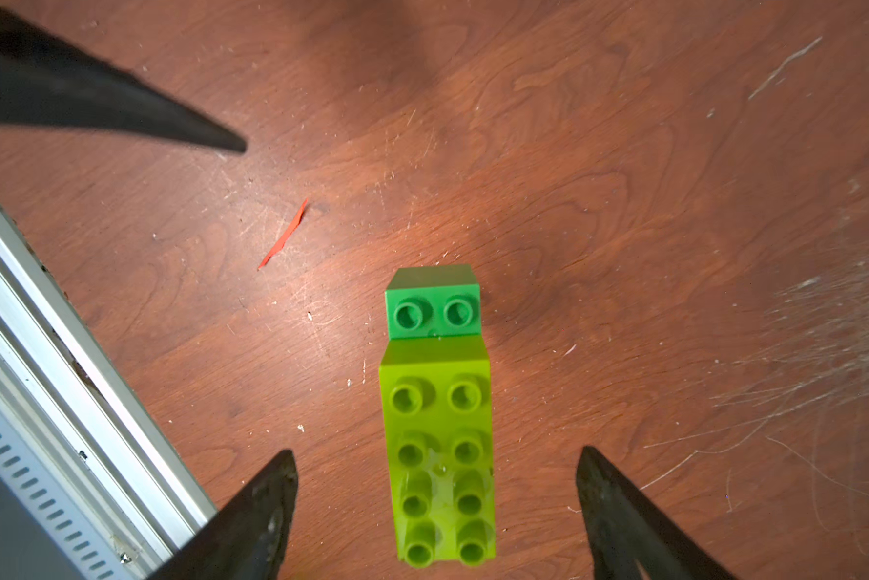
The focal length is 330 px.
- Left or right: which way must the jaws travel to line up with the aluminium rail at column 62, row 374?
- left
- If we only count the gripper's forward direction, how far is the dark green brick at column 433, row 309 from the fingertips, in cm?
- roughly 3.3 centimetres
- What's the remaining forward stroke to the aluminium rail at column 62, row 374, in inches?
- roughly 5.4 inches
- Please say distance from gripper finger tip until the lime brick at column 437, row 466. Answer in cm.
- roughly 0.6 centimetres
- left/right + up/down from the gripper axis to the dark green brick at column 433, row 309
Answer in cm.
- left by 0.3 centimetres, then up by 3.0 centimetres
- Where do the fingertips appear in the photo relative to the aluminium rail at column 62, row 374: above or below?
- below
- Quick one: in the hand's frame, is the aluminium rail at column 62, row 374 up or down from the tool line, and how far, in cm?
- down by 9.0 centimetres
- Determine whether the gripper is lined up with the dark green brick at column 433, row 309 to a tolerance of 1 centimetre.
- nope
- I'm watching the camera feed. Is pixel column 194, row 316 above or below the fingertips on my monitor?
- above
